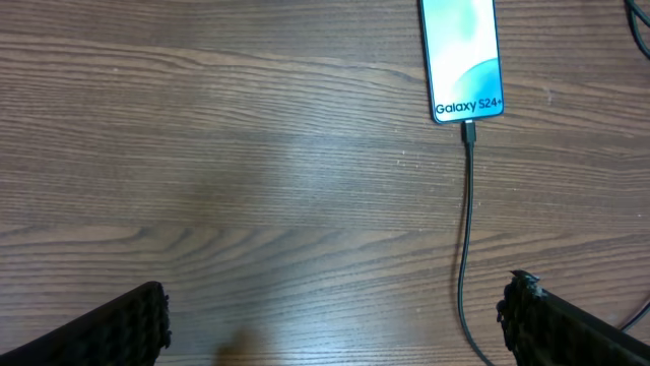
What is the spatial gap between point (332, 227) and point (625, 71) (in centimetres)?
36.1

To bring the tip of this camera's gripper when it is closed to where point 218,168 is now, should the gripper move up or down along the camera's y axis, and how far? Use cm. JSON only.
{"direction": "up", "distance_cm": 4.8}

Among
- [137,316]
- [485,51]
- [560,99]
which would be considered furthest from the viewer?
[560,99]

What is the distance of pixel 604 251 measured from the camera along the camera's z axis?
0.366m

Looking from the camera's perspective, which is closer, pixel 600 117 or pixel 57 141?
pixel 57 141

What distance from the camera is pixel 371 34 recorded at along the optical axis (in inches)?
12.48

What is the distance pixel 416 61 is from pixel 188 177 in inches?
9.69

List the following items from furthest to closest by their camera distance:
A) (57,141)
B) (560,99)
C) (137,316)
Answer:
(560,99) > (57,141) > (137,316)

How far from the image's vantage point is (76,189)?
11.51 inches

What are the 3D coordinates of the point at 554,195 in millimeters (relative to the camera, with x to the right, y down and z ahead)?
(247, 13, 354)

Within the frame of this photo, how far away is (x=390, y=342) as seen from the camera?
0.339 m

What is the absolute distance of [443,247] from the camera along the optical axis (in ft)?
1.118

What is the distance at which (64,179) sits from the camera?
290 mm

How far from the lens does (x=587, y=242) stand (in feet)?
1.190

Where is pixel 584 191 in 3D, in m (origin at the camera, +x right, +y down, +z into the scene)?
(0.284, 0.009, 0.358)

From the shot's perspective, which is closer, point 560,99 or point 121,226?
point 121,226

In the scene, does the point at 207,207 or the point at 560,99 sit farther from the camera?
the point at 560,99

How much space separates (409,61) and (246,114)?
0.167 meters

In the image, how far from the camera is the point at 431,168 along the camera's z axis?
33.4 cm

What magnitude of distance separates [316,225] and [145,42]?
0.744ft

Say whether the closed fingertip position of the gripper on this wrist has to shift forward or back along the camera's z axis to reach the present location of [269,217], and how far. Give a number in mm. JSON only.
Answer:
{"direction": "forward", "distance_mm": 221}

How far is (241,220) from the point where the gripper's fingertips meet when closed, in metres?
0.232

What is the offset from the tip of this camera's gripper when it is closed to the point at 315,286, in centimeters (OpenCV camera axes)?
(-0.9, 6.8, 23.1)

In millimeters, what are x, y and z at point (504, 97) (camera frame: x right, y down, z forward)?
(185, -89, 339)

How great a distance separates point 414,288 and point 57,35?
405mm

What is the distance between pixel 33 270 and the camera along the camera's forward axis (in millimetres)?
292

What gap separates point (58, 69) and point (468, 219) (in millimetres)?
407
